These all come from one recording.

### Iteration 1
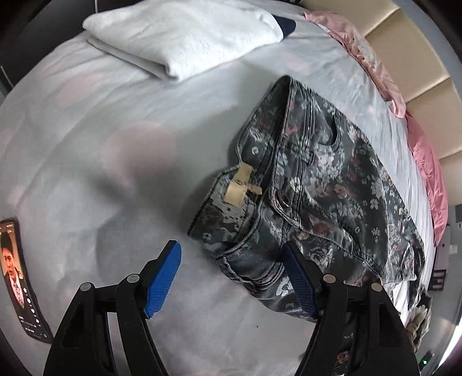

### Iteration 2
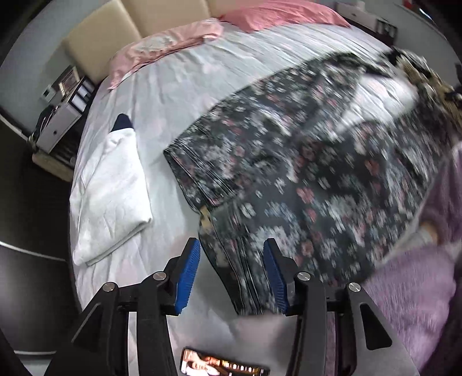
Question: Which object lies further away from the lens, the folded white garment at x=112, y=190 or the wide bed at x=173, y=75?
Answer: For the folded white garment at x=112, y=190 versus the wide bed at x=173, y=75, the deeper object is the wide bed.

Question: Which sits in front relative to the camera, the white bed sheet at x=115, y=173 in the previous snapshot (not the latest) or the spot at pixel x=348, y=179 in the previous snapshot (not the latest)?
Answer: Out of the white bed sheet at x=115, y=173 in the previous snapshot (not the latest) and the spot at pixel x=348, y=179 in the previous snapshot (not the latest), closest to the camera is the white bed sheet at x=115, y=173 in the previous snapshot (not the latest).

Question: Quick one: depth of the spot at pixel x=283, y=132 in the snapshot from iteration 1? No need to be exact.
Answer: The scene depth at the spot at pixel x=283, y=132 in the snapshot from iteration 1 is 18 centimeters.

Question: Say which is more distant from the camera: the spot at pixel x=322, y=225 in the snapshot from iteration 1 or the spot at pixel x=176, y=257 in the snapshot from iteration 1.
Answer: Of the pair the spot at pixel x=322, y=225 in the snapshot from iteration 1 and the spot at pixel x=176, y=257 in the snapshot from iteration 1, the one farther out is the spot at pixel x=322, y=225 in the snapshot from iteration 1.

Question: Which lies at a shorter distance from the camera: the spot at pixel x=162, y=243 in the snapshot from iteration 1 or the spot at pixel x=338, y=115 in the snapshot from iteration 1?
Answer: In the comparison between the spot at pixel x=162, y=243 in the snapshot from iteration 1 and the spot at pixel x=338, y=115 in the snapshot from iteration 1, the closer to the camera is the spot at pixel x=162, y=243 in the snapshot from iteration 1.

